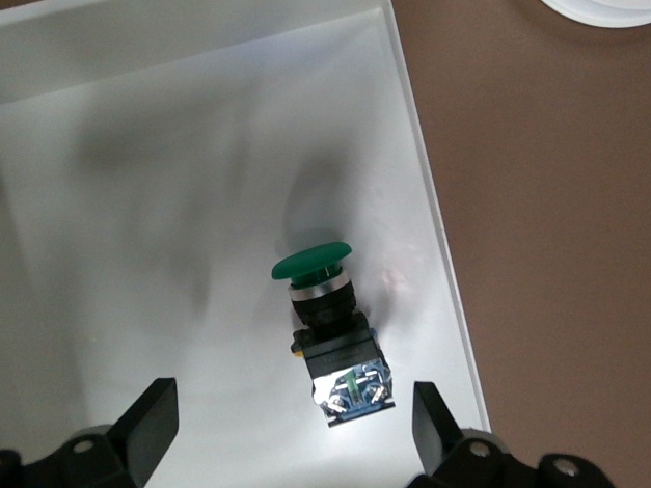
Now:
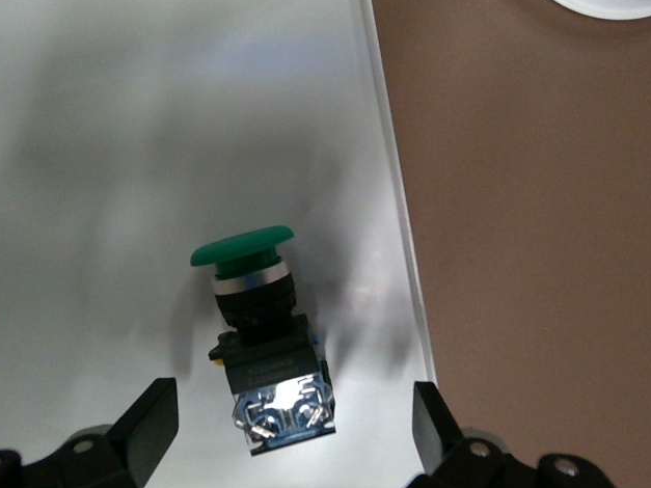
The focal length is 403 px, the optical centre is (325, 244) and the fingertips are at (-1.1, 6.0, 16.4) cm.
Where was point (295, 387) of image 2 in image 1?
[361, 371]
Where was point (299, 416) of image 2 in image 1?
[365, 394]
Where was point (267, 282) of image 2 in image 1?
[333, 290]
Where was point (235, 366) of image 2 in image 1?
[312, 356]
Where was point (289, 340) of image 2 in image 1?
[353, 334]
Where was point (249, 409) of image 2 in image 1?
[325, 390]
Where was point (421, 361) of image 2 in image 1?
[460, 348]
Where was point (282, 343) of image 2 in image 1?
[348, 337]
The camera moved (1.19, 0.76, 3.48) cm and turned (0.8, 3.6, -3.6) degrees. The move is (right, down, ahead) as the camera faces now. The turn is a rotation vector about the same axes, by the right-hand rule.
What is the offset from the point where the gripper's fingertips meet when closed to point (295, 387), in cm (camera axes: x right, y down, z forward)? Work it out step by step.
Match in image 1: (361, 371)
Lens distortion: small
Without the rotation = (361, 371) rotated by (-0.8, -3.6, 3.6) degrees = (327, 378)
Parallax in x = 327 − 295 = 32 px
Pixels from centre = 327 − 325 = 2 px
Depth = (focal length × move right − pixels from centre × move ahead) / parallax = (403 × 1.19 − 2 × 3.48) / 32 = (479.57 − 6.96) / 32 = 472.61 / 32 = 14.8 cm
Right of the camera = (x − centre x) × depth / focal length = (295 − 325) × 14.8 / 403 = -1.1 cm
Down from the camera = (y − centre y) × depth / focal length = (387 − 244) × 14.8 / 403 = 5.3 cm
From the fingertips = (right, down, depth) − fingertips = (-1.1, 5.3, 14.8) − (-1.1, 6.0, 16.4) = (0.0, -0.7, -1.6) cm
Between the fingers? yes
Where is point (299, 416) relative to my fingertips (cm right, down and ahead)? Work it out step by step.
Match in image 1: (365, 394)
Lens distortion: small
Without the rotation = (365, 394) rotated by (-0.8, -3.6, 3.6) degrees = (330, 401)
Parallax in x = 330 − 299 = 31 px
Pixels from centre = 330 − 325 = 5 px
Depth = (focal length × move right − pixels from centre × move ahead) / parallax = (403 × 1.19 − 5 × 3.48) / 31 = (479.57 − 17.4) / 31 = 462.17 / 31 = 14.9 cm
Right of the camera = (x − centre x) × depth / focal length = (299 − 325) × 14.9 / 403 = -1.0 cm
Down from the camera = (y − centre y) × depth / focal length = (416 − 244) × 14.9 / 403 = 6.4 cm
From the fingertips = (right, down, depth) − fingertips = (-1.0, 6.4, 14.9) − (-1.1, 6.0, 16.4) = (0.1, 0.4, -1.5) cm
Between the fingers? yes
